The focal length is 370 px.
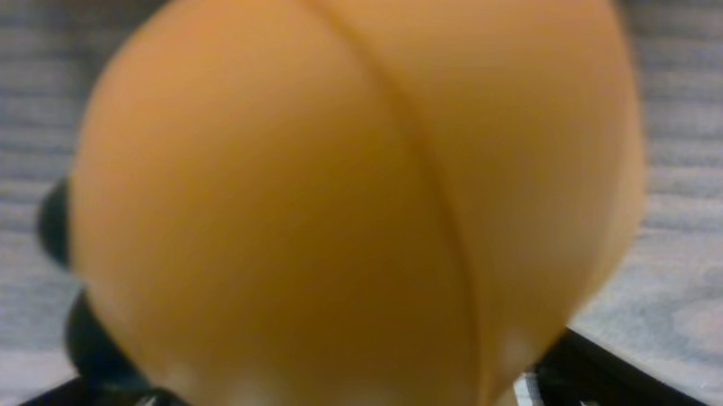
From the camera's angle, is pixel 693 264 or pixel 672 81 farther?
pixel 693 264

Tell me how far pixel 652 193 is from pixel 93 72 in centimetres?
13.7

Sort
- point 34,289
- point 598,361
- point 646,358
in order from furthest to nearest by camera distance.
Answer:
point 646,358
point 34,289
point 598,361

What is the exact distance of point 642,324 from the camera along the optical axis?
5.07 inches

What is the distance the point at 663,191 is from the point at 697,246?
0.028 meters

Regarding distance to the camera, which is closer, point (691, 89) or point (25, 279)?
point (691, 89)

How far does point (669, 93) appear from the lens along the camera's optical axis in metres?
0.082

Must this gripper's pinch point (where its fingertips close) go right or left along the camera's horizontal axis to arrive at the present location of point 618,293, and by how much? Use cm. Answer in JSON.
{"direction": "right", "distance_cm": 8.4}

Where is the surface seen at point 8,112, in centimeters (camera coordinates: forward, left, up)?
(7.9, 7.7, 2.0)

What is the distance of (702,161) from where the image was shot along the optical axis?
0.093 meters

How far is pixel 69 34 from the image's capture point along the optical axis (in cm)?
7.1

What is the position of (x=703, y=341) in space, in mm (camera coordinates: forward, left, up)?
(135, -126, -51)

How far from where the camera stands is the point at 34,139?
82 millimetres

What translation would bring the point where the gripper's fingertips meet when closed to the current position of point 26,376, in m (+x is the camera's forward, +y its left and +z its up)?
(0.036, 0.121, -0.028)

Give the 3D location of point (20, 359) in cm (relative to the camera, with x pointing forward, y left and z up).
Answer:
(12.6, 11.9, -5.4)

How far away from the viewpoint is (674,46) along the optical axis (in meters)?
0.077

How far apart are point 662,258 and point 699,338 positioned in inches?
2.07

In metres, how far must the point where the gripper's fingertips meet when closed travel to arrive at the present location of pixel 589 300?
0.079

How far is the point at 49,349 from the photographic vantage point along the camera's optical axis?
0.124 meters

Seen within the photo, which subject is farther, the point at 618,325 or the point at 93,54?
the point at 618,325

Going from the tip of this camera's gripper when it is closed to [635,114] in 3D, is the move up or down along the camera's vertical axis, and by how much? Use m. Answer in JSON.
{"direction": "up", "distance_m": 0.055}

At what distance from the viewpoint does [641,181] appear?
0.314 feet

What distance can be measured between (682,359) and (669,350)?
10 millimetres

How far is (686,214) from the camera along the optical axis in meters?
0.102

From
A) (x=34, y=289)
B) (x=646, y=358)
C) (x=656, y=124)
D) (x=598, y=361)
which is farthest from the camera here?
(x=646, y=358)

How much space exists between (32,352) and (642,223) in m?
0.199
